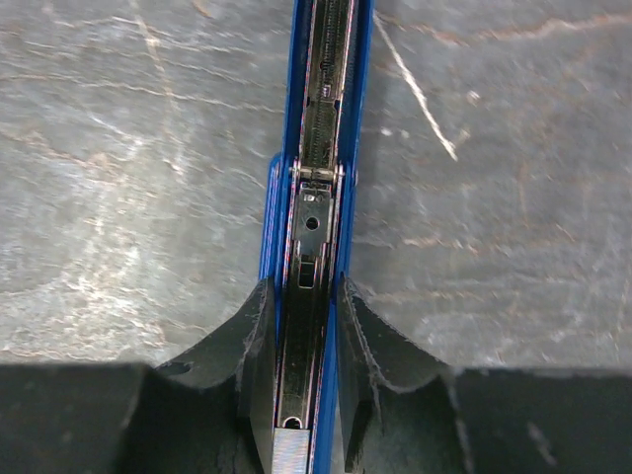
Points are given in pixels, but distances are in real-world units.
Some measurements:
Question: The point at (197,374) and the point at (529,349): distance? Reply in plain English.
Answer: In the real scene, the point at (197,374) and the point at (529,349) are separated by 0.152 meters, point to point.

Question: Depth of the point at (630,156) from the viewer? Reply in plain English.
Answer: The point at (630,156) lies at roughly 0.164 meters from the camera.

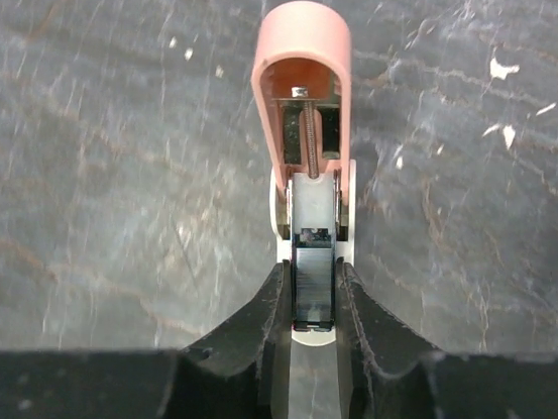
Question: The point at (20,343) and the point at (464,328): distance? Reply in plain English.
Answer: In the real scene, the point at (20,343) and the point at (464,328) are separated by 0.169 meters, point to point.

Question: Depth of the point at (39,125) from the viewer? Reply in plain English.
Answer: The point at (39,125) lies at roughly 0.175 meters from the camera.

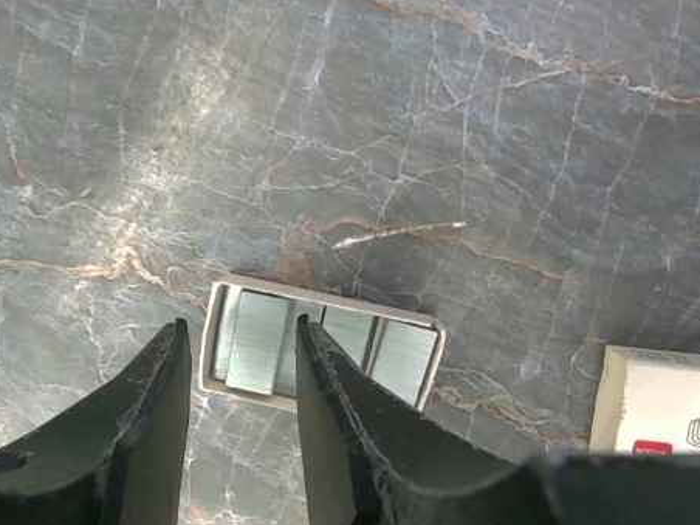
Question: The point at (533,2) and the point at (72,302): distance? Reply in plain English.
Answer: In the real scene, the point at (533,2) and the point at (72,302) are separated by 0.142 meters, point to point.

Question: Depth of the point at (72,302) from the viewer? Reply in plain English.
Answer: The point at (72,302) lies at roughly 0.181 meters from the camera.

